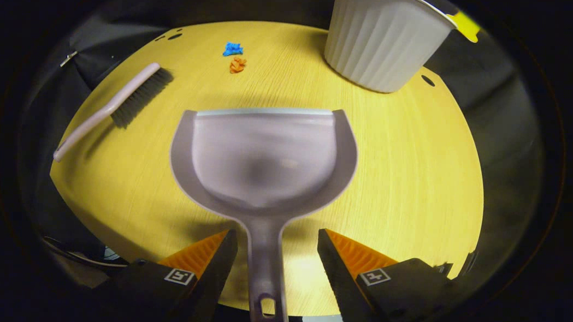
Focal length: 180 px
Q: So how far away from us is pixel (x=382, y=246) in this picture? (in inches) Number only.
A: 6.6
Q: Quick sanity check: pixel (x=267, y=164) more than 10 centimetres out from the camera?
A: yes
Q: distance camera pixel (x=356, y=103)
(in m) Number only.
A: 0.252
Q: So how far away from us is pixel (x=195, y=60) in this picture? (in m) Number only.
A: 0.287
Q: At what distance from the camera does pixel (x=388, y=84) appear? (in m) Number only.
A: 0.232
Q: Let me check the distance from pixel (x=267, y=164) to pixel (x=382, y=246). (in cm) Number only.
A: 18.4
